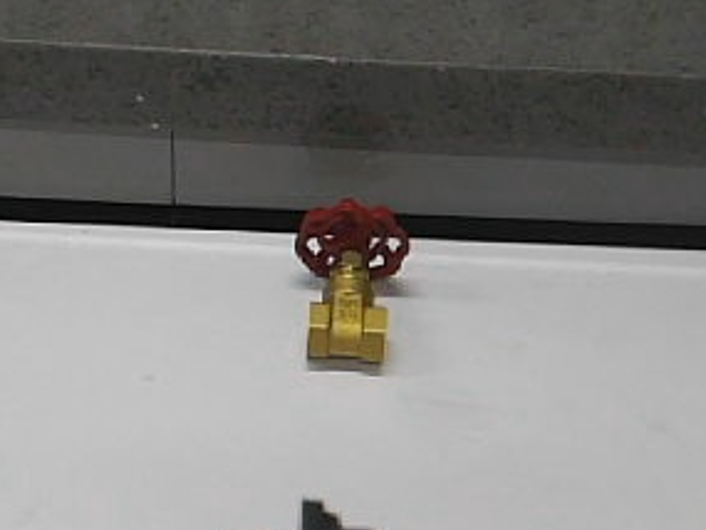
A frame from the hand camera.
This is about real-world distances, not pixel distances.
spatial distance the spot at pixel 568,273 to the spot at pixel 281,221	14.5 centimetres.
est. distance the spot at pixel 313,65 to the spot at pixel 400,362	13.9 centimetres.
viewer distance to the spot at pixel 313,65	55.1 centimetres.
